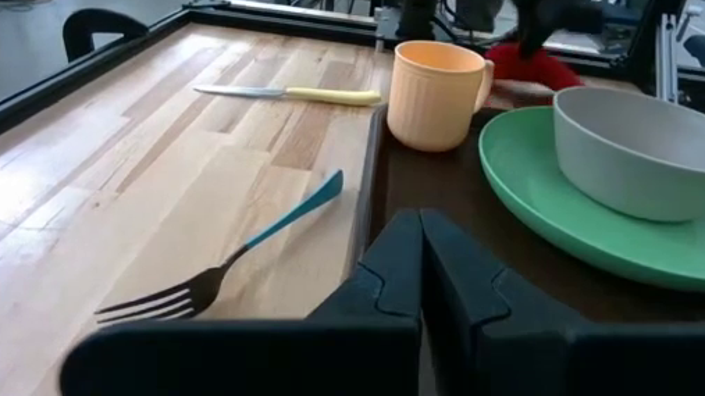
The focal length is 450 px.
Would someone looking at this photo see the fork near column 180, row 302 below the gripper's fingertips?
yes

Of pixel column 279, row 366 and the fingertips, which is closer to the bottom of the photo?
pixel column 279, row 366

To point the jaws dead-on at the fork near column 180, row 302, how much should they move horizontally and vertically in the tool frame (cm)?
12.8 left and 11.4 down

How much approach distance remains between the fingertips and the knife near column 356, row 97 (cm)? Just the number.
42.0

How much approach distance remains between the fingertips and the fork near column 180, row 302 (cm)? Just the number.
11.8

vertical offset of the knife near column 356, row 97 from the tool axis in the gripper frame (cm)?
6.2 down

